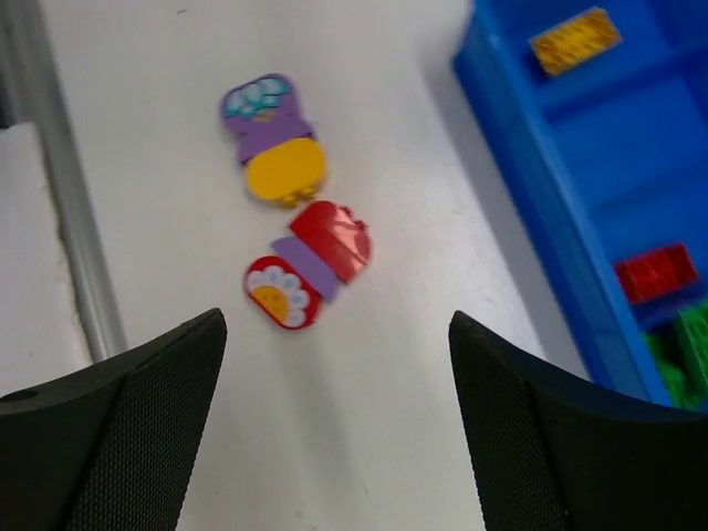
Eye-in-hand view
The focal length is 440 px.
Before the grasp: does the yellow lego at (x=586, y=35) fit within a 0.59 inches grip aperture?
no

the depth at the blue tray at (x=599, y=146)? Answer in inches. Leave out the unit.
13.9

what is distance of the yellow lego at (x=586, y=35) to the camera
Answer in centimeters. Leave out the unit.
34.3

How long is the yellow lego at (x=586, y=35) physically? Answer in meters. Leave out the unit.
0.065

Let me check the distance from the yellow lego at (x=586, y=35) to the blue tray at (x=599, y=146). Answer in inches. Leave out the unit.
3.5

